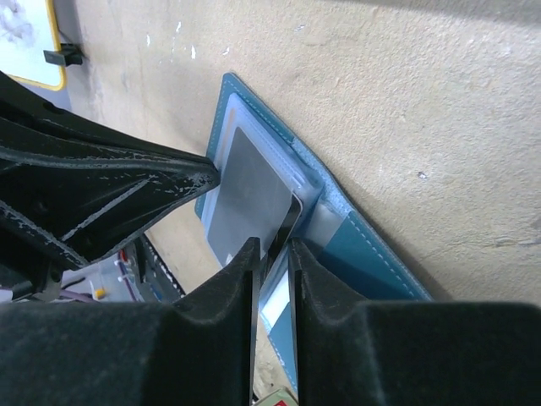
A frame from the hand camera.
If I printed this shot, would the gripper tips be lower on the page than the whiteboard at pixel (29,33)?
yes

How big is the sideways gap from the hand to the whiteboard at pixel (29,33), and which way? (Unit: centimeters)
left: 28.8 centimeters

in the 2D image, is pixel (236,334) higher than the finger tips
no

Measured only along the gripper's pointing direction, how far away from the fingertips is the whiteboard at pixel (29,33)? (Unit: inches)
12.6 inches

